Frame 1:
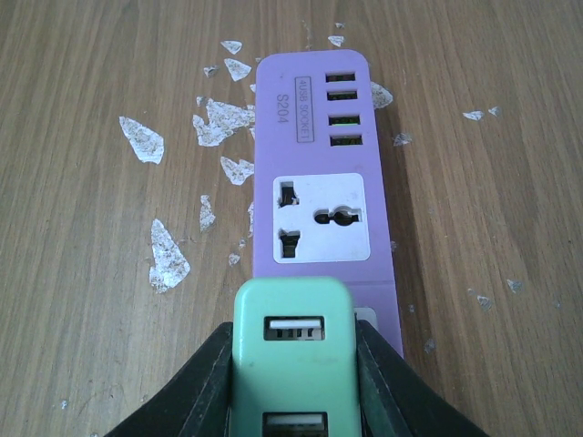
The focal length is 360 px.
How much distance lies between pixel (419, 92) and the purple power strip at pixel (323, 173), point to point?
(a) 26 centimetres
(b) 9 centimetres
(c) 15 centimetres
b
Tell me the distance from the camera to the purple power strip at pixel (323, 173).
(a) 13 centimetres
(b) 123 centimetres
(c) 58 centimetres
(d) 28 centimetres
a
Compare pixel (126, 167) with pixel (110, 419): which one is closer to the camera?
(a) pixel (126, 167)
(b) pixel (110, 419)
b
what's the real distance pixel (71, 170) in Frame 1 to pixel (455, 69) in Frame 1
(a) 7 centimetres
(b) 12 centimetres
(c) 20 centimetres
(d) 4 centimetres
c
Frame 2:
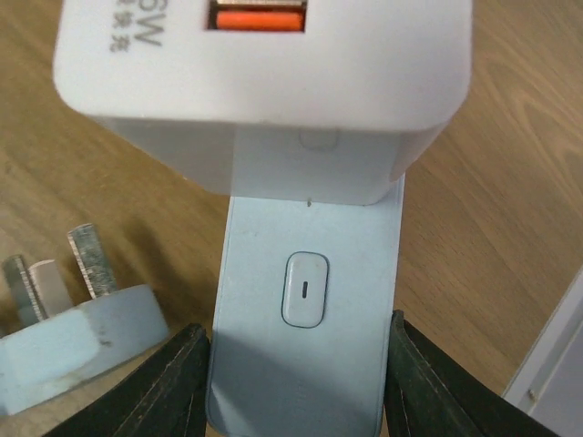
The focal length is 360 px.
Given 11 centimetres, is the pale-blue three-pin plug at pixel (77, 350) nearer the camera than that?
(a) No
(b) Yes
b
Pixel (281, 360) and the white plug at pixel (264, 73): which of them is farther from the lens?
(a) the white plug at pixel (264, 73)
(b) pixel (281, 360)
b
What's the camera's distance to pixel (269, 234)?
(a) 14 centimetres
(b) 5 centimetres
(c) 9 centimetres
c
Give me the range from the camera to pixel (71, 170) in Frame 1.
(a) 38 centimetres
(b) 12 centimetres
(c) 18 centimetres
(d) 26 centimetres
c
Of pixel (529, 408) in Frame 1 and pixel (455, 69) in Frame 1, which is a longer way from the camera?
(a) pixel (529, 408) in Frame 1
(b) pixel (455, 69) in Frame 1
b
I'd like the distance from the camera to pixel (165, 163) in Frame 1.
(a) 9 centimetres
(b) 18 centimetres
b
